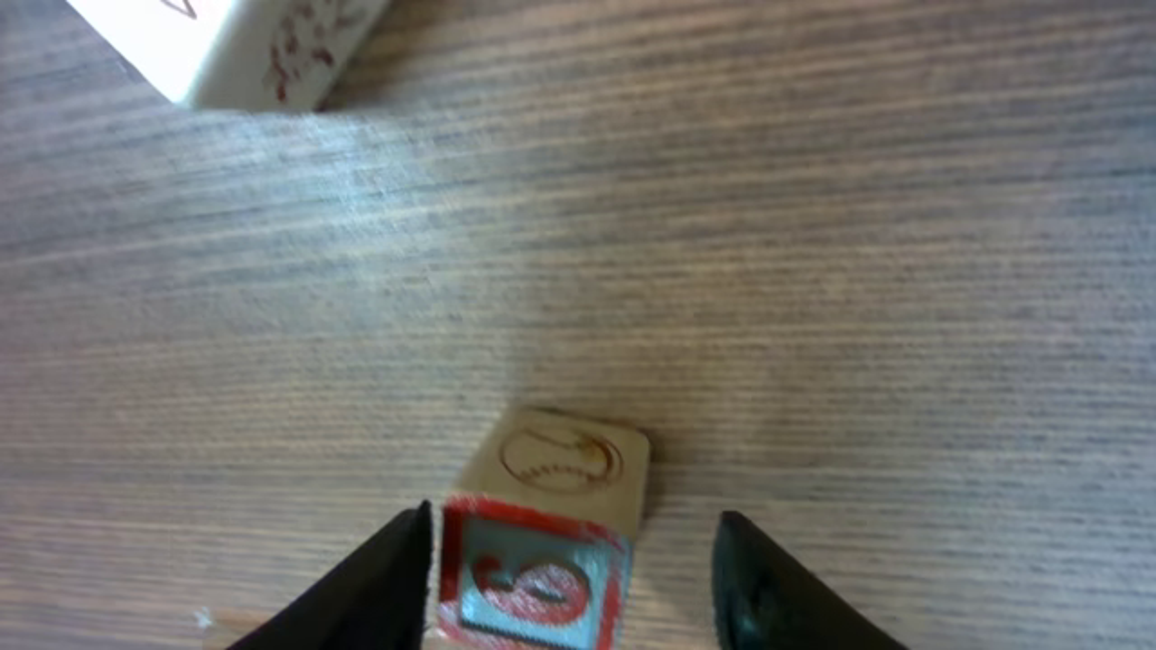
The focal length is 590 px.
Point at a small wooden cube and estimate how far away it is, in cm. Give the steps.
Pixel: (544, 504)
Edges: (445, 519), (631, 545)
Size in the image = √((631 − 445)² + (545 − 519)²) = 188 px
Physical size ≈ 2.9 cm
Distance from the camera = focal length × physical size ÷ size in the image = 590 × 2.9 ÷ 188 = 9.1 cm
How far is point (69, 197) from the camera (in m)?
0.12
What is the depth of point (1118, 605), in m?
0.10
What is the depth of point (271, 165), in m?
0.11
